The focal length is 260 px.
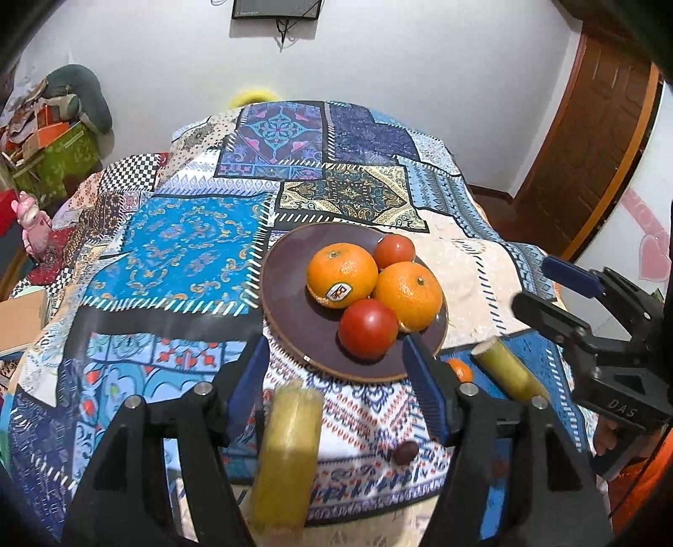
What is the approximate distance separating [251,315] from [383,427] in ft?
0.49

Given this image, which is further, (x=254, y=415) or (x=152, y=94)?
(x=152, y=94)

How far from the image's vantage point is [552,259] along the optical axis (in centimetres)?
14.7

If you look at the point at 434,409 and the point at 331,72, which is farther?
the point at 331,72

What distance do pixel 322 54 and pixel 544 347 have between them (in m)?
1.40

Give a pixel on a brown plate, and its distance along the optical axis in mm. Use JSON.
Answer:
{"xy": [290, 320], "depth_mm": 214}

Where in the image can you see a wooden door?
(589, 139)

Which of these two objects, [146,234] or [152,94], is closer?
[146,234]

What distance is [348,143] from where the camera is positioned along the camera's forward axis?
49.1 cm

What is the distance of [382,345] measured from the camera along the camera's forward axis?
18.8 centimetres

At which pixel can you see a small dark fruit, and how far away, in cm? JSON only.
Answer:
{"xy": [406, 452], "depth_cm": 15.1}

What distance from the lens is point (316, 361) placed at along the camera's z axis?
0.617 ft

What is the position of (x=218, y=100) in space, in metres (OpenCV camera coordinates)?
(-0.608, -0.868, 1.002)

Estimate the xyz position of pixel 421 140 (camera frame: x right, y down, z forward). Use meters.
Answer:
(0.212, -0.331, 0.569)

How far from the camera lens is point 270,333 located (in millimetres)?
217

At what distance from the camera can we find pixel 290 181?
43.8 centimetres

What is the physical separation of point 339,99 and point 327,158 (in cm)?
97.6

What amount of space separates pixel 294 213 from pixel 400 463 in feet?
1.04

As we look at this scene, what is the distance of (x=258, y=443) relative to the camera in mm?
149

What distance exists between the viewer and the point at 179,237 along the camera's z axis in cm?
28.0
